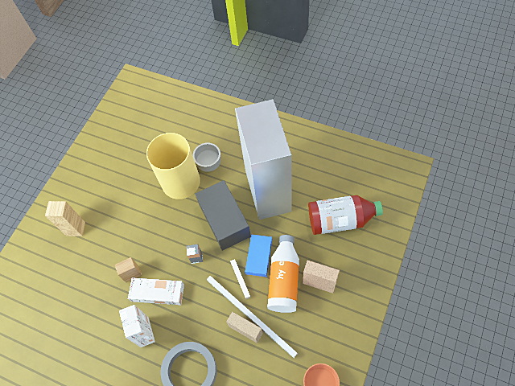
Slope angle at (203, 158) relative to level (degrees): 1°
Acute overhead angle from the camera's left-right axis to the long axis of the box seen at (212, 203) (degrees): 63°
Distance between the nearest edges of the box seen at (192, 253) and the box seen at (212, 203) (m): 0.039 metres
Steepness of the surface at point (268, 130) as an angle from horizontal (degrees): 0°
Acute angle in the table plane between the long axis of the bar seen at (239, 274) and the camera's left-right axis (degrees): 67°
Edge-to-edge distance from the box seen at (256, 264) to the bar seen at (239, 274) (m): 0.009 metres
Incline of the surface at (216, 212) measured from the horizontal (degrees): 0°
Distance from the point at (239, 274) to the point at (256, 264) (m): 0.040 metres
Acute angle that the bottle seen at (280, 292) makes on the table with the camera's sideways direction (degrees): 85°
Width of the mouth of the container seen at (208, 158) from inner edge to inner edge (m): 0.056 metres
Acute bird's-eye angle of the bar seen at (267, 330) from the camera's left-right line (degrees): 42°
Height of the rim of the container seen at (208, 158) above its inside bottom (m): 0.023 metres
